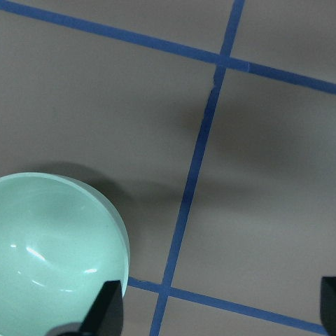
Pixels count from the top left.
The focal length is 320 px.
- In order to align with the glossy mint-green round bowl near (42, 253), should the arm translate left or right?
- Left, that's it.
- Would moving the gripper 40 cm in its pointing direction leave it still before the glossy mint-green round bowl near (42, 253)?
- Nope
